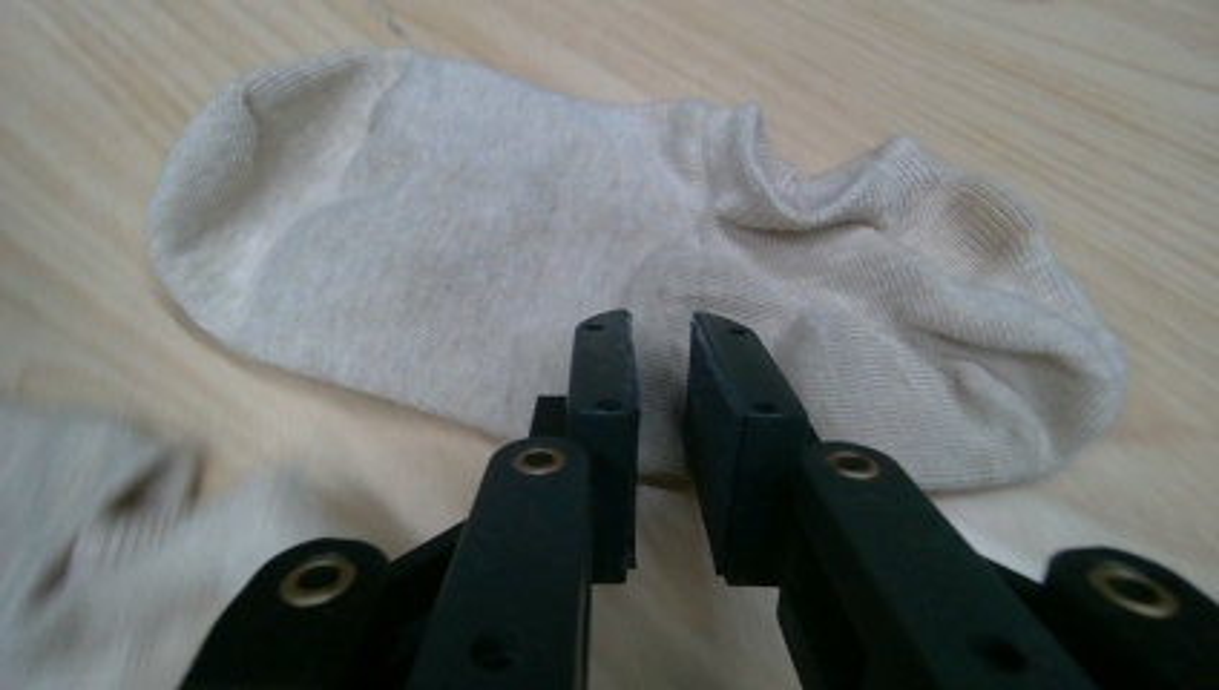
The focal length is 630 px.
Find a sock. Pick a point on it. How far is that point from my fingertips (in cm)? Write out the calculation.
Where the fingertips would meet: at (657, 381), depth ~ 11.2 cm
Sock: at (412, 208), depth ~ 11.2 cm
Forward = object depth - fingertip depth = 11.2 - 11.2 = 0.0 cm
Right of the fingertips ~ -4.4 cm
Down from the fingertips ~ -3.1 cm
Straight-line distance = sqrt(forward**2 + right**2 + down**2) = sqrt(0.0**2 + (-4.4)**2 + (-3.1)**2) = 5.4 cm
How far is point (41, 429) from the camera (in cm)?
11.2
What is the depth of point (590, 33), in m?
0.15
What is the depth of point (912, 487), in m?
0.06
